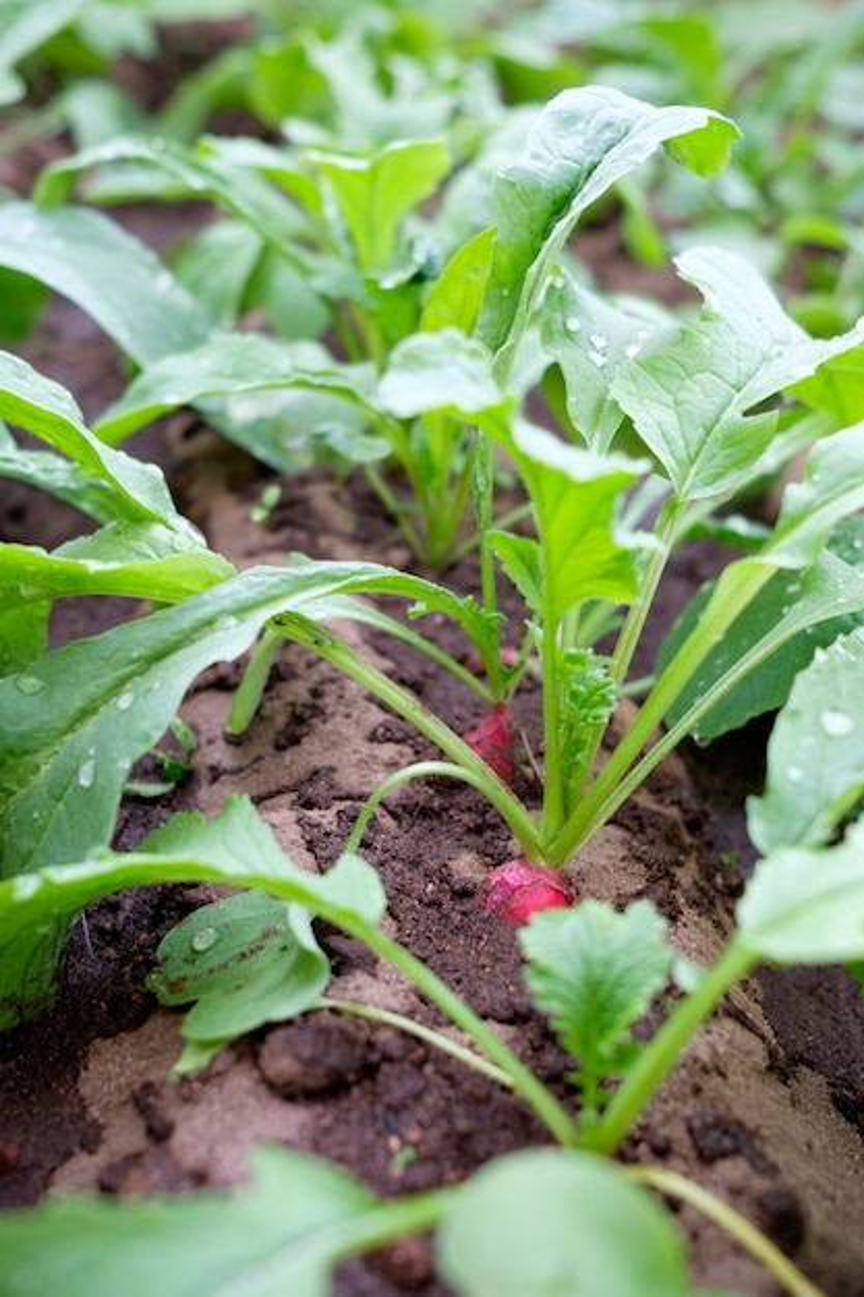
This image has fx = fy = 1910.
What is the depth value of the green stem at (630, 639) in m?
0.487 meters.
Can you measure the red radish root at (525, 891) to the green stem at (630, 639) in m?
0.071 meters.
Estimate the distance between the camera and point (717, 1090). Give it in m.
0.434 meters.
Please determine whether the green leaf at (231, 378) is closer to the camera than the red radish root at (525, 891).
No.
Depth of point (562, 504) from the viewer in m?
0.422 meters.
